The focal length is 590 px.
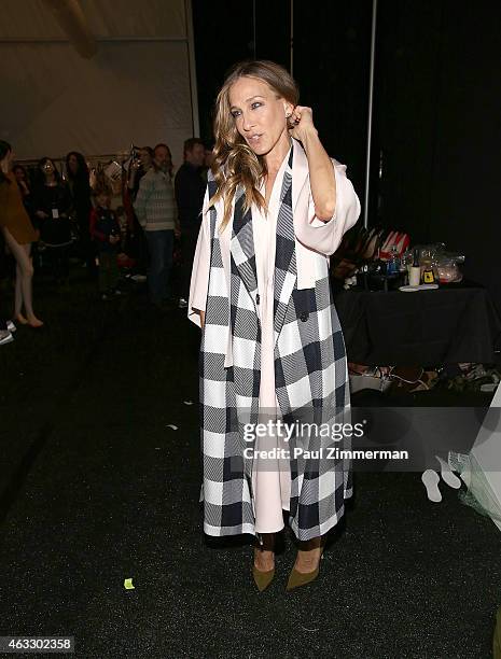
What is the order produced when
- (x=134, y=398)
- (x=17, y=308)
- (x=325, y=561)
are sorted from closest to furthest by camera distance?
(x=325, y=561)
(x=134, y=398)
(x=17, y=308)

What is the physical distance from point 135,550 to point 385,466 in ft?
4.12

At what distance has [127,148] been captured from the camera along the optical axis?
980cm

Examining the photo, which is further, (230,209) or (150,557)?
(150,557)

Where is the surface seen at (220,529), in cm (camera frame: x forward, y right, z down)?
(199, -10, 68)

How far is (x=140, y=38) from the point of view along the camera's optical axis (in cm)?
956

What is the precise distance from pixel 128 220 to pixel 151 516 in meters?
5.02

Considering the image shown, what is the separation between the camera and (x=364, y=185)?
573cm

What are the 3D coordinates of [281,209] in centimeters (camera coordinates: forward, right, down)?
(172, 9, -35)

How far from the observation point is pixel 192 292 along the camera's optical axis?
6.31 feet

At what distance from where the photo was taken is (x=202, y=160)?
5473mm

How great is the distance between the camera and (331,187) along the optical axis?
5.32 feet

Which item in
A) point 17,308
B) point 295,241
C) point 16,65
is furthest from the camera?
point 16,65

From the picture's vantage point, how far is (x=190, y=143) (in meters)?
5.38

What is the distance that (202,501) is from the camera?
2318mm

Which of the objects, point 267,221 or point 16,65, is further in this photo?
point 16,65

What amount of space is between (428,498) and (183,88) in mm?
8878

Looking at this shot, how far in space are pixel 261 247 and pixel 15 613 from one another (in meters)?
1.48

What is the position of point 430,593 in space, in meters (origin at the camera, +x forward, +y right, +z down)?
(2.02, 0.62, 0.91)

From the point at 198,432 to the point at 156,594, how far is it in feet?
4.20

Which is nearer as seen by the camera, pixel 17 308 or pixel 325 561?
pixel 325 561

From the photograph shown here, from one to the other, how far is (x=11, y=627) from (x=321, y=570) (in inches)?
42.4

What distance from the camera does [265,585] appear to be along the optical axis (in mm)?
2061
